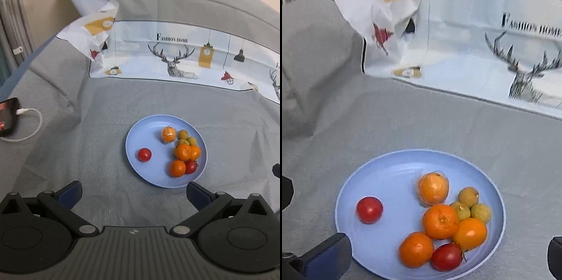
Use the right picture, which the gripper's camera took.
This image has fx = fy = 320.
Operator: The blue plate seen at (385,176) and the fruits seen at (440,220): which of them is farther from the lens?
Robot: The blue plate is farther.
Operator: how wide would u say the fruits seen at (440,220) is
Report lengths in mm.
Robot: It measures about 39 mm.
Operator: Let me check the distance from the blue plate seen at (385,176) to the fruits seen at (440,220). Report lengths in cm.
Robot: 12.0 cm
